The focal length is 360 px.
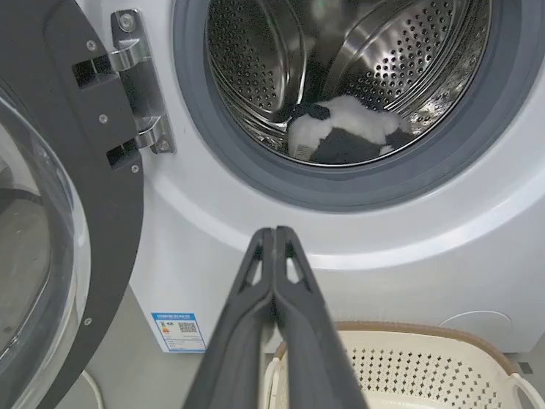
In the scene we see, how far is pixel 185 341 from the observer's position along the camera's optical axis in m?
0.590

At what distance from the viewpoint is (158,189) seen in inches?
16.23

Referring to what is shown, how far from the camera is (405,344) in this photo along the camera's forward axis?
493 millimetres

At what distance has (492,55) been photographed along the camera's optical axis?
349 mm

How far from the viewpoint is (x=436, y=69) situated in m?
0.660

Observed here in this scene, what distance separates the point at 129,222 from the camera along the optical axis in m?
0.355

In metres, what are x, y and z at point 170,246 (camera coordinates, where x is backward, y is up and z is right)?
(-0.460, -0.055, -0.134)

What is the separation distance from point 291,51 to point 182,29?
40.8 cm

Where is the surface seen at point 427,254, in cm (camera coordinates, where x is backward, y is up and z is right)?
(-44.2, -6.3, 19.1)

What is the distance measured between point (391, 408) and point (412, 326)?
0.156m

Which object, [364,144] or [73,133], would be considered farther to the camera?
[364,144]

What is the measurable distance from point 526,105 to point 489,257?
0.187 meters

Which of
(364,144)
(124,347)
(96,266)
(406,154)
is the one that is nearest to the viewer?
(96,266)

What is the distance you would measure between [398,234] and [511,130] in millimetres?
167

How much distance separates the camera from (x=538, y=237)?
1.352 feet

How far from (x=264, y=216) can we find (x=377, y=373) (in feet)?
1.005

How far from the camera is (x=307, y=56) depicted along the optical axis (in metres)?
0.691

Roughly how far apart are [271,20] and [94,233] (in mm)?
520

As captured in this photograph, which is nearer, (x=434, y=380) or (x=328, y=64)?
(x=434, y=380)

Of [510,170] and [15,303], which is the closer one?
[15,303]

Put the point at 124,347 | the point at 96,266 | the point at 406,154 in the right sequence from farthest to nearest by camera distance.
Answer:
the point at 124,347 → the point at 406,154 → the point at 96,266

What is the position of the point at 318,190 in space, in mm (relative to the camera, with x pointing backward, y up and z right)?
(-429, 16, 53)

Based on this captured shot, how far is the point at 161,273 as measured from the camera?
1.616 ft
